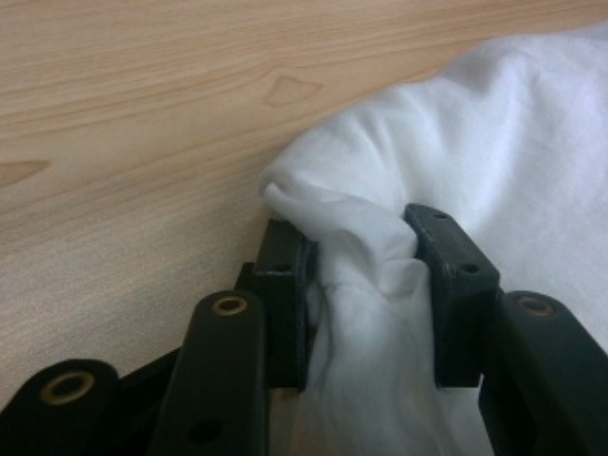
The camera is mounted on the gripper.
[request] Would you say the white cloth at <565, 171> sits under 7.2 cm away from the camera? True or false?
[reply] false
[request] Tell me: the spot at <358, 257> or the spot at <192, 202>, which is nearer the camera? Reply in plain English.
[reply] Looking at the spot at <358, 257> and the spot at <192, 202>, the camera sits closer to the spot at <358, 257>.
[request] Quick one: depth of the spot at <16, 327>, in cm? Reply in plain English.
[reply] The spot at <16, 327> has a depth from the camera of 9.3 cm.
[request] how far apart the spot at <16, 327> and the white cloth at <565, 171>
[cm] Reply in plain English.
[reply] The spot at <16, 327> and the white cloth at <565, 171> sit about 15.0 cm from each other.
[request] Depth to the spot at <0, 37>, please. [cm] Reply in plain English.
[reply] Seen from the camera, the spot at <0, 37> lies at a depth of 12.2 cm.
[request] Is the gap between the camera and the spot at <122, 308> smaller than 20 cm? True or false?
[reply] true
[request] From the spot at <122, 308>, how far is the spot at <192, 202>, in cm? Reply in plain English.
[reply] Taking depth into account, the spot at <122, 308> and the spot at <192, 202> are 3.2 cm apart.
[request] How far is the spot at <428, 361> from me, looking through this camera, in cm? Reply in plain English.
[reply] The depth of the spot at <428, 361> is 8.0 cm.
